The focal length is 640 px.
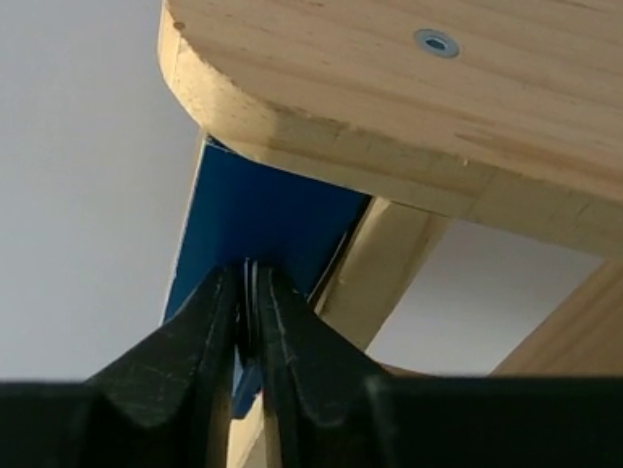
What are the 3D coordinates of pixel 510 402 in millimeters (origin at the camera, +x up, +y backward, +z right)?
(-9, -35, 10)

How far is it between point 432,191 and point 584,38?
7.2 centimetres

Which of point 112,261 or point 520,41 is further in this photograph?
point 112,261

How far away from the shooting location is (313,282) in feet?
0.504

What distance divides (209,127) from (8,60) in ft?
1.158

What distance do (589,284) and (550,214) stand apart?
0.328 meters

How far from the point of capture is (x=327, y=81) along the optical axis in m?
0.130

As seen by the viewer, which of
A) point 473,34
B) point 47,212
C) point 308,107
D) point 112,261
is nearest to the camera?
point 308,107

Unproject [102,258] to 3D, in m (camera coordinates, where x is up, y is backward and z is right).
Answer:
(-0.022, -0.561, -0.188)

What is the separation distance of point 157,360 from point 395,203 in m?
0.067

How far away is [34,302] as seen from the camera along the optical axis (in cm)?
61.9

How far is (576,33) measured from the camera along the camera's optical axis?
170mm

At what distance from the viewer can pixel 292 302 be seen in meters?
0.117

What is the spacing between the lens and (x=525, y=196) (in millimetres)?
132

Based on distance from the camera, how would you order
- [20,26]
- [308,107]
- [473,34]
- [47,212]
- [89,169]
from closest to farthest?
[308,107], [473,34], [20,26], [89,169], [47,212]

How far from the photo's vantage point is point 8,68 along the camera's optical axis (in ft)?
1.373

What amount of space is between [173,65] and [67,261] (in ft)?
1.576

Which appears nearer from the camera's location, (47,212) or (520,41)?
(520,41)

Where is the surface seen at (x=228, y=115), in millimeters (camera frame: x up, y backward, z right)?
(24, -126, -17)

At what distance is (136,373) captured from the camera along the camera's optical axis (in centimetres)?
8.3

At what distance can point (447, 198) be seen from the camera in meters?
0.134

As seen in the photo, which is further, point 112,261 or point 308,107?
point 112,261
